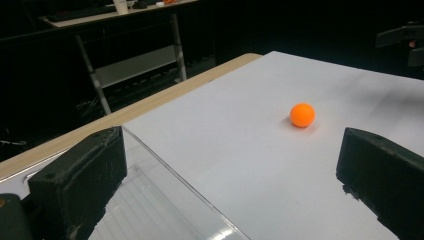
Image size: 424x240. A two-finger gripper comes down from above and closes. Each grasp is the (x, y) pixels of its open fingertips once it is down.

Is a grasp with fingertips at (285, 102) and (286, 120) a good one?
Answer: No

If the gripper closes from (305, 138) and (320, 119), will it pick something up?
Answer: No

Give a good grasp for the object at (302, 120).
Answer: [[286, 113], [315, 131]]

